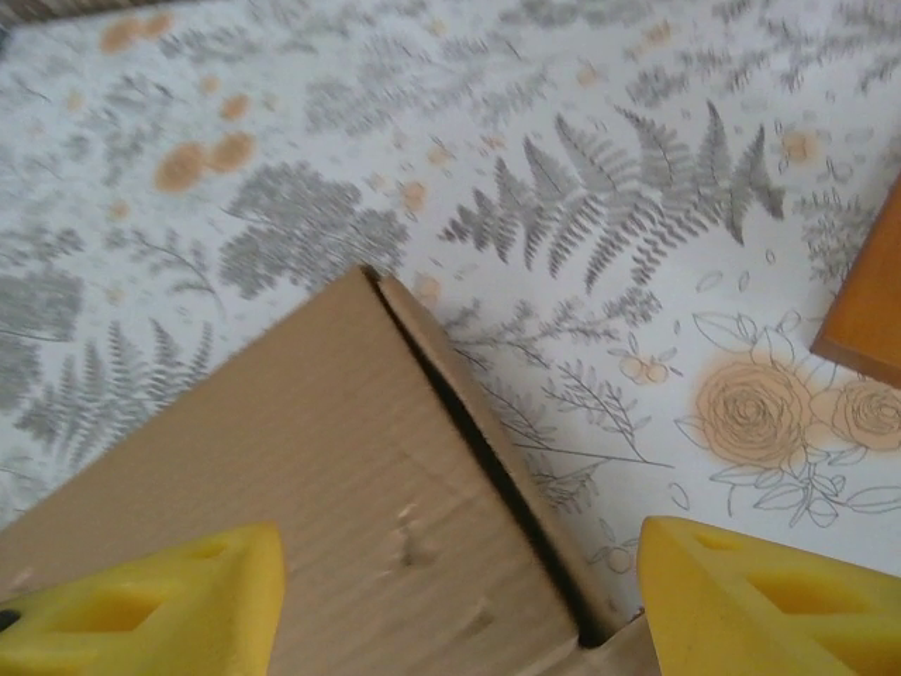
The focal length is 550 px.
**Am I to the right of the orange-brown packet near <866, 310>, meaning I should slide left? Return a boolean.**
False

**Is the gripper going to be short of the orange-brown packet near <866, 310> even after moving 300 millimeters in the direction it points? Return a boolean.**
False

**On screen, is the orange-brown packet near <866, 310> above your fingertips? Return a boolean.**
True

